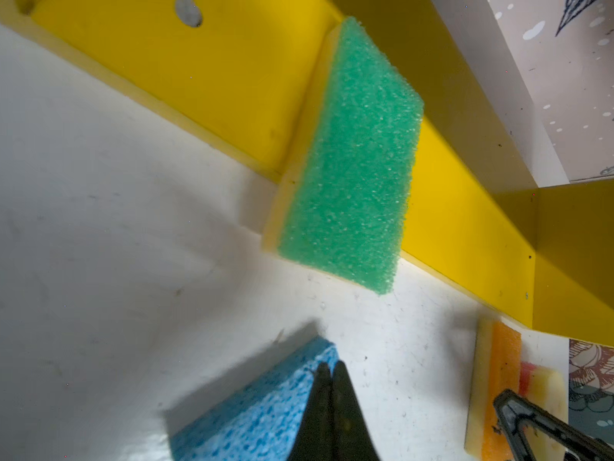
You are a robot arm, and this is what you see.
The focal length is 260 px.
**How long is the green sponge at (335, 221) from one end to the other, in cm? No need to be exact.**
Looks like 11 centimetres.

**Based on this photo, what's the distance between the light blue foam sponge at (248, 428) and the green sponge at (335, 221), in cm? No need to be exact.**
Close to 9 centimetres.

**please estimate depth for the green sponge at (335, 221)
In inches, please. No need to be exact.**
It's about 5 inches away.

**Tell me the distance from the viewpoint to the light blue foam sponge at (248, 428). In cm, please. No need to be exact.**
Somewhere near 10 centimetres.

